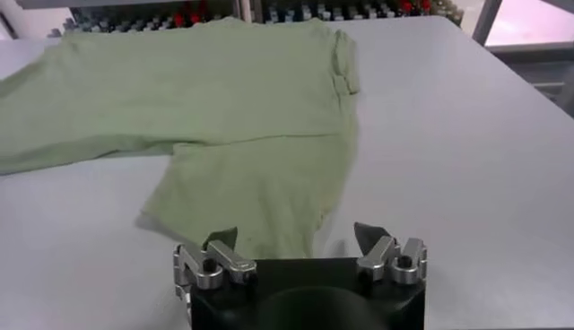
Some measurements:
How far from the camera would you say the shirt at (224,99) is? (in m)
Roughly 0.412 metres.
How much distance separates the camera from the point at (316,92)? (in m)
Roughly 0.411 metres.
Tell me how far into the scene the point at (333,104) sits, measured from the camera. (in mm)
Roughly 388 millimetres.
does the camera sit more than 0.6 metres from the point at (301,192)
No.
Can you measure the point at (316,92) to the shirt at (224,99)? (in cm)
Roughly 12.7 centimetres.
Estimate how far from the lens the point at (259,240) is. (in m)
Roughly 0.240 metres.
